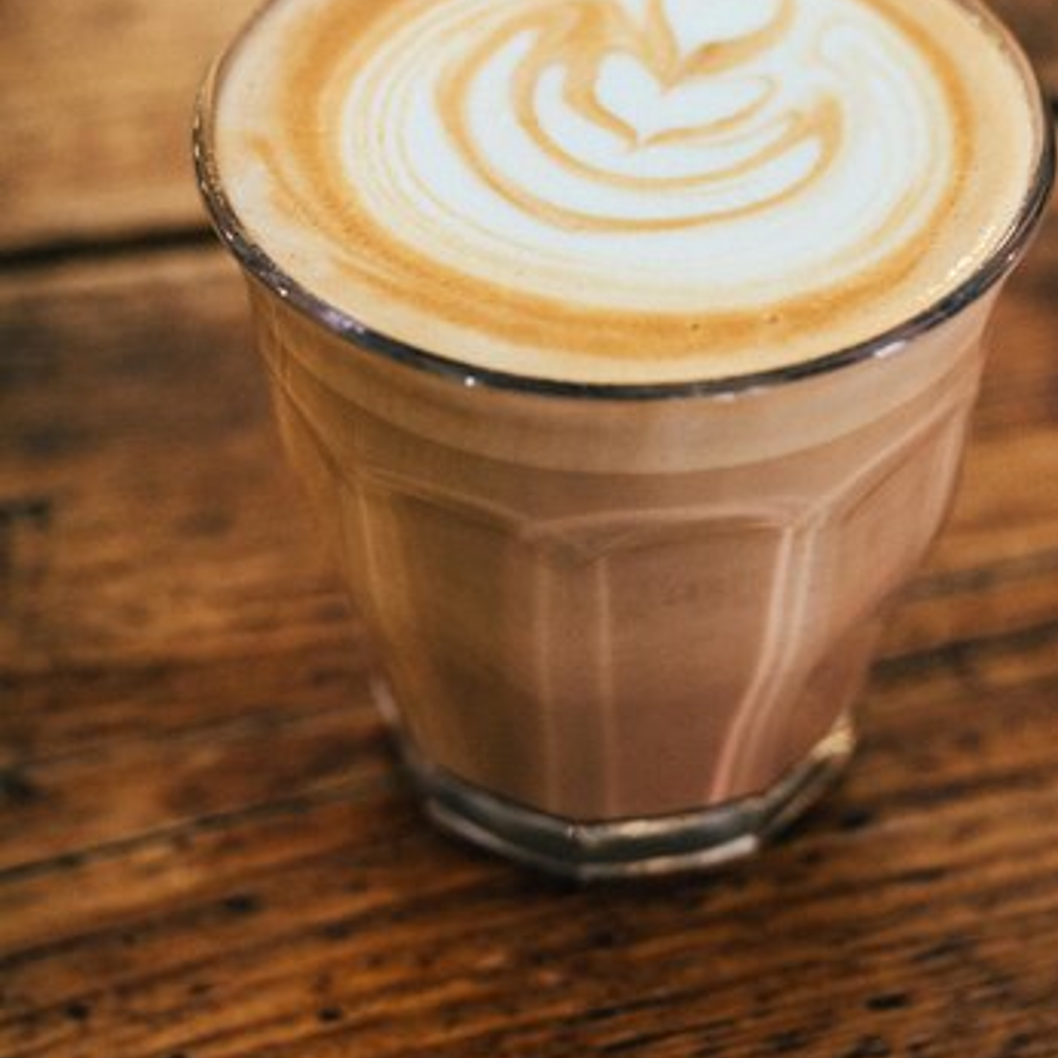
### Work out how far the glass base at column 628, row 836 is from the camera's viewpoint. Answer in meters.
Roughly 0.360m.

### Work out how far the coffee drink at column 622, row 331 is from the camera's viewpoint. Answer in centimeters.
31.4cm or so.

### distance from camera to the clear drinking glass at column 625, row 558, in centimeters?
The camera is 32.4cm from the clear drinking glass at column 625, row 558.

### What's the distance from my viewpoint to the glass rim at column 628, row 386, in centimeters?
It's 30.3cm away.

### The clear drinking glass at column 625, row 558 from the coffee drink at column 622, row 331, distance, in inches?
Roughly 1.0in in a straight line.

